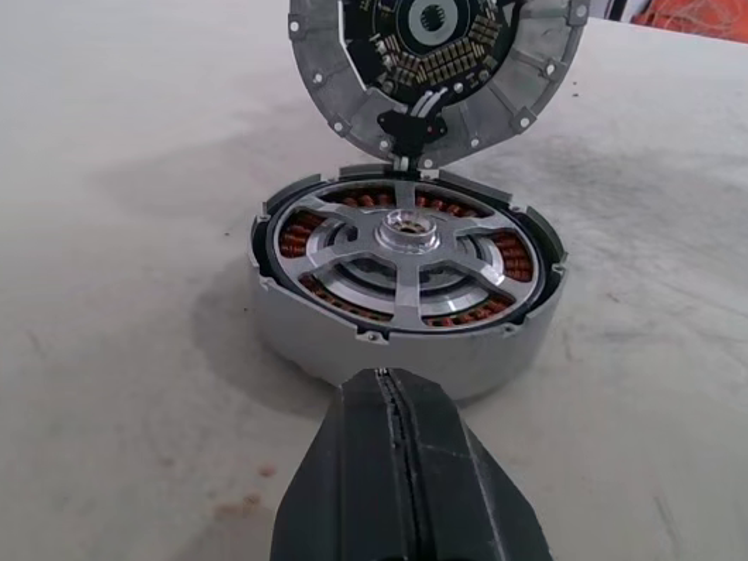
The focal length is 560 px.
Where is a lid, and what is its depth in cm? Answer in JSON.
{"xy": [425, 82], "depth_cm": 16.6}
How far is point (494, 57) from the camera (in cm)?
15.9
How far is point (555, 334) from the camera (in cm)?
16.8
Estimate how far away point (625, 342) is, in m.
0.17
